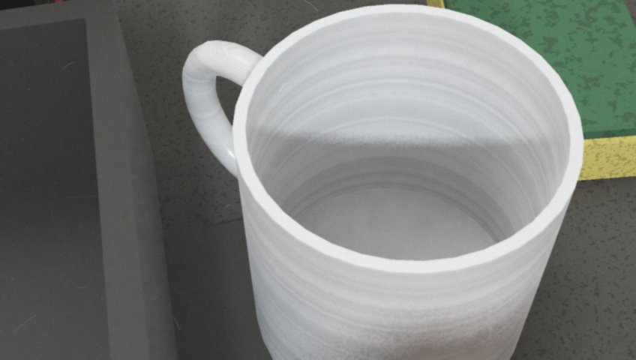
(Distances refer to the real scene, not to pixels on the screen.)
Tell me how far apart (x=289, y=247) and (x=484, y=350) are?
6.6cm

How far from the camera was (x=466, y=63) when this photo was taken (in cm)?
24.7

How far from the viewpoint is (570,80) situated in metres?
0.299

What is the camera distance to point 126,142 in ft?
0.743

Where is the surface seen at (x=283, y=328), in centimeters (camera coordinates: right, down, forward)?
(-0.9, 4.0, 24.1)

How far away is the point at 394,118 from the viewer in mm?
274

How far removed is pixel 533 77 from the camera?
0.756 feet

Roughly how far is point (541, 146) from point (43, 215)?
0.166m

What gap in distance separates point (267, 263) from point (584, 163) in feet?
0.434

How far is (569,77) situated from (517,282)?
11.3 centimetres

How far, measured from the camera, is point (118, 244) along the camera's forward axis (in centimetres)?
20.8

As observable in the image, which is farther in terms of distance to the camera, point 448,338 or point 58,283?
point 58,283

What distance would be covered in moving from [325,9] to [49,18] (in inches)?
5.43

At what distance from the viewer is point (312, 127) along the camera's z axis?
0.870ft

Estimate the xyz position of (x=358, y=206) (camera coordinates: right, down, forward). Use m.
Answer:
(0.014, 0.009, 0.298)

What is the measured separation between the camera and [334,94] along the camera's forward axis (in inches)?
10.21

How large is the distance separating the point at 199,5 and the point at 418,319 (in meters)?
0.203

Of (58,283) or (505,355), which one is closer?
(505,355)

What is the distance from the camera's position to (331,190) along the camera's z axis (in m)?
0.297

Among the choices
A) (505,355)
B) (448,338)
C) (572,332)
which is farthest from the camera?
(572,332)

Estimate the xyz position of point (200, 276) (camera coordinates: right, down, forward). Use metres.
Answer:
(-0.038, 0.031, 0.288)

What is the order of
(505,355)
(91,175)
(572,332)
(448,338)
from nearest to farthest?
(448,338) < (505,355) < (572,332) < (91,175)
